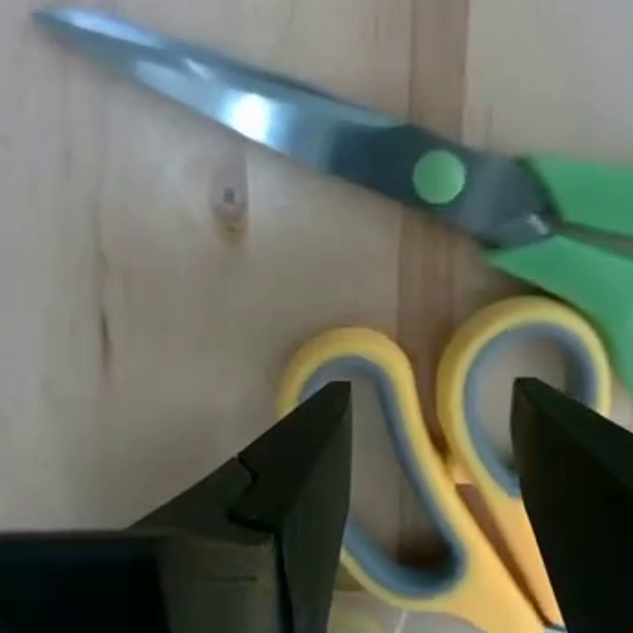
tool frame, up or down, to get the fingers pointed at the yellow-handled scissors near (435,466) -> You'd move down.
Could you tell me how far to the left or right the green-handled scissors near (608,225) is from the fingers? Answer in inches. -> Roughly 1.3 in to the right.
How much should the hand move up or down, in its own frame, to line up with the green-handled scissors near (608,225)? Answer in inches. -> The gripper should go 1.2 in up.
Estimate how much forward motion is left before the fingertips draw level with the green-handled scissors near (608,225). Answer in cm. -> The green-handled scissors near (608,225) is 2.3 cm ahead.
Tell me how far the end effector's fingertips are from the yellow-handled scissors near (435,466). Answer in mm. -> The gap is 30 mm.
